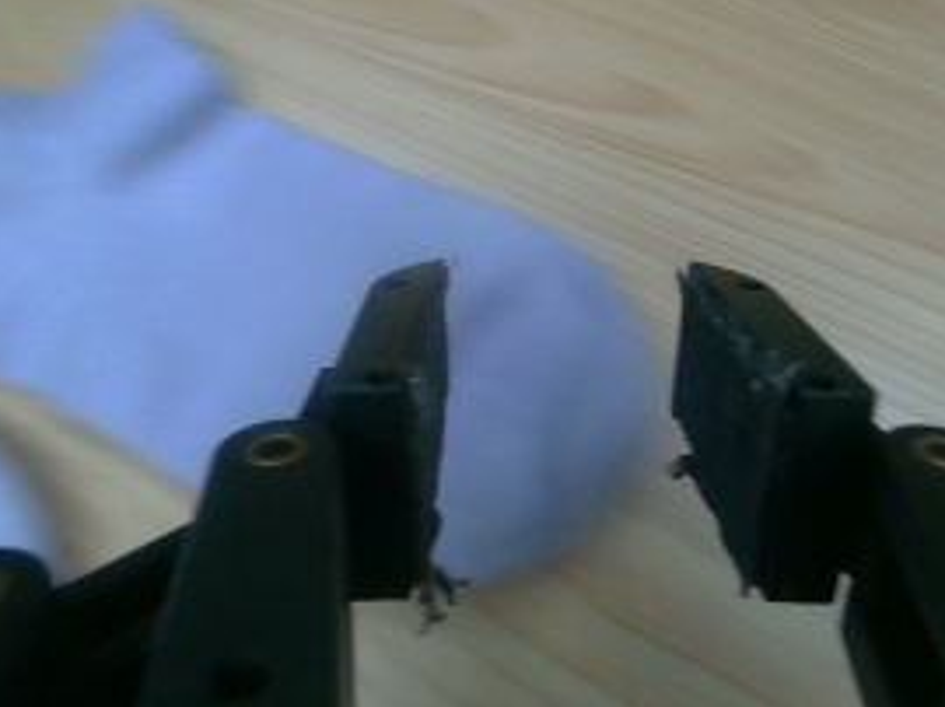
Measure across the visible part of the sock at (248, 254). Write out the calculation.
Physical size ≈ 8.4 cm
Endpoints: (163, 465), (299, 131)
Size in the image = √((299 - 163)² + (465 - 131)²) = 361 px
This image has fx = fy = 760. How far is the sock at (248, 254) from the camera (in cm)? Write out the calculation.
Distance = focal length × physical size / size in the image = 760 × 8.4 / 361 = 17.7 cm
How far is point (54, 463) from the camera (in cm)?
15.7
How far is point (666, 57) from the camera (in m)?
0.20
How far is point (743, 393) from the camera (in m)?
0.08
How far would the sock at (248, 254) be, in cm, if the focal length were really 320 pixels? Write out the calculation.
Distance = focal length × physical size / size in the image = 320 × 8.4 / 361 = 7.4 cm
